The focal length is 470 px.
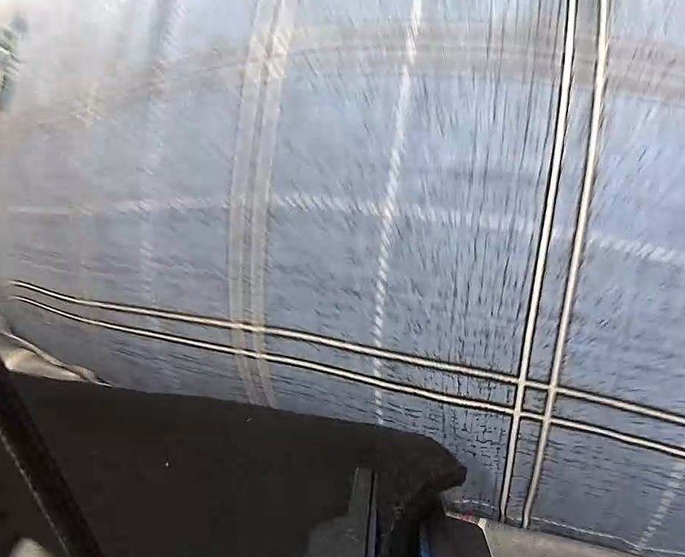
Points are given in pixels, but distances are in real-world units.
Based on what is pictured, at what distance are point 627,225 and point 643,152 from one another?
0.114ft

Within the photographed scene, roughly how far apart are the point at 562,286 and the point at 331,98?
0.14m

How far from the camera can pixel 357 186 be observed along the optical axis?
228 millimetres

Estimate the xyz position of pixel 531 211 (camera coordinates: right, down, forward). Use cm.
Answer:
(8.3, -3.2, 19.5)

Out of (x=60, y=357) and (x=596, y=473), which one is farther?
(x=60, y=357)

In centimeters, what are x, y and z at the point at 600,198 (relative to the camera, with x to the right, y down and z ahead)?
(11.1, -3.9, 18.0)

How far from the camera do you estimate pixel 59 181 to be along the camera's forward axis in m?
0.33

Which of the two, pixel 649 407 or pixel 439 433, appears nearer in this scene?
pixel 649 407

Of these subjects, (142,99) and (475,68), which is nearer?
(475,68)

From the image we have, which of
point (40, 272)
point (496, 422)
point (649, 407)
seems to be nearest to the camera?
point (649, 407)

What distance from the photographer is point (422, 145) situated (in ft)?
0.69

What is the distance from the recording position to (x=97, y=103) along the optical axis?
298 millimetres

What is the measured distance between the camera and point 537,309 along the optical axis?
0.20 meters

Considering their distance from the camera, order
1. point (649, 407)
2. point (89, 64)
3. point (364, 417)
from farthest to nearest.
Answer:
point (89, 64) → point (364, 417) → point (649, 407)

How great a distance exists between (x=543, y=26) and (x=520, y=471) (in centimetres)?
22.4

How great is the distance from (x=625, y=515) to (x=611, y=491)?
0.02 meters

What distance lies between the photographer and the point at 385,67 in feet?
0.70

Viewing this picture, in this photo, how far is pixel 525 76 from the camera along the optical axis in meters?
0.19

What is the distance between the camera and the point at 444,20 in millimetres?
198

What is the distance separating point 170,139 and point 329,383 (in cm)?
18.0

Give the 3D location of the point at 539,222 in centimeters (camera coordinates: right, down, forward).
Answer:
(8.6, -2.7, 19.4)

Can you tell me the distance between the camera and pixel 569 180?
0.18 metres

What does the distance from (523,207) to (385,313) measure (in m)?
0.09
